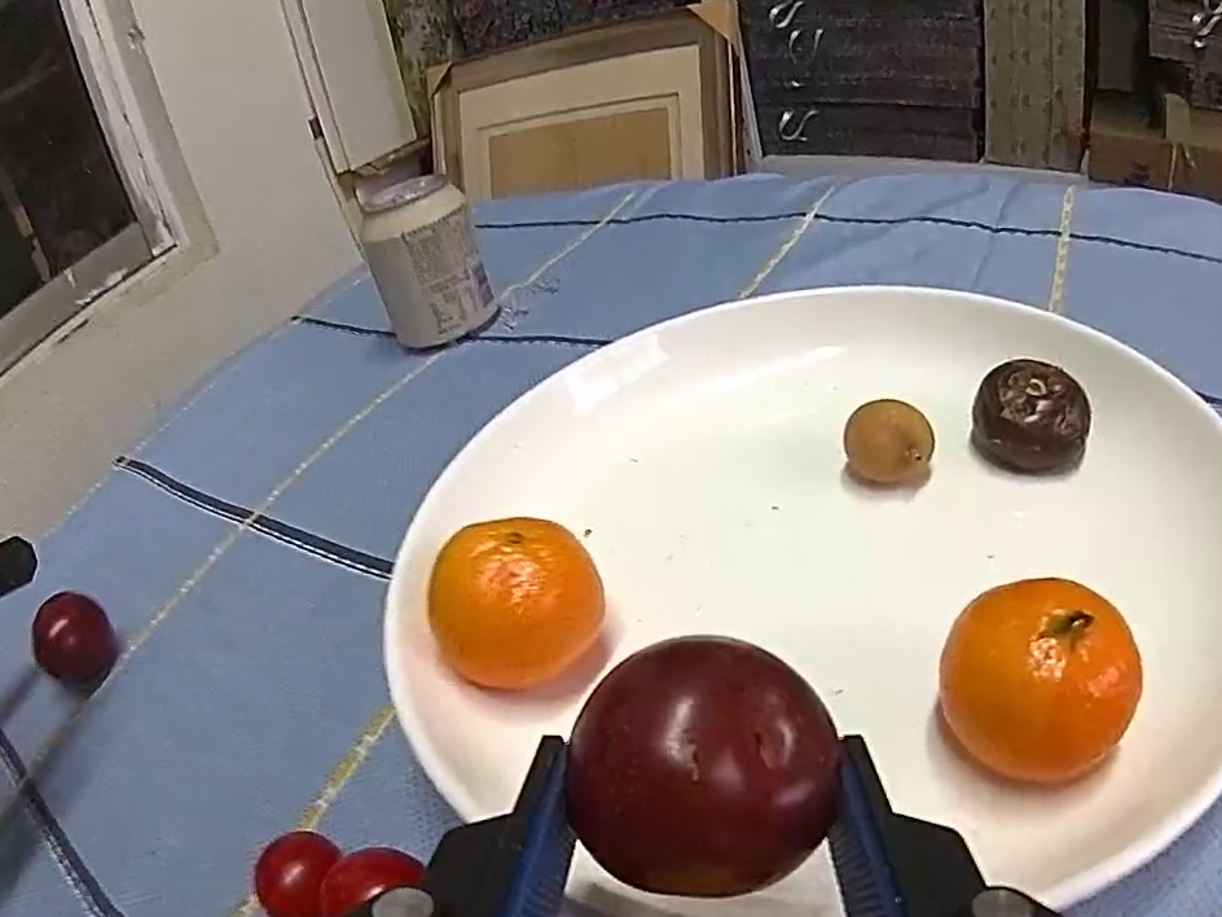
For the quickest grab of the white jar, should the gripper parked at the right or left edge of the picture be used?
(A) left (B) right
A
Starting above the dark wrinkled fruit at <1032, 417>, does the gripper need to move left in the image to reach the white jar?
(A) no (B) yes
B
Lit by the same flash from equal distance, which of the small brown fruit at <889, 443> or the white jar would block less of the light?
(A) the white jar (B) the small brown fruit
B
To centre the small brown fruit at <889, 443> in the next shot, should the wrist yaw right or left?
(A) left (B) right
B
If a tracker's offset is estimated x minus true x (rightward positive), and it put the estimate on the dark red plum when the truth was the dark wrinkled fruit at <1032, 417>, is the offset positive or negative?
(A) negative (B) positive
A
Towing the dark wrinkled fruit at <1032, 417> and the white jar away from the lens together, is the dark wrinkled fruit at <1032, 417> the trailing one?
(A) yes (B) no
A
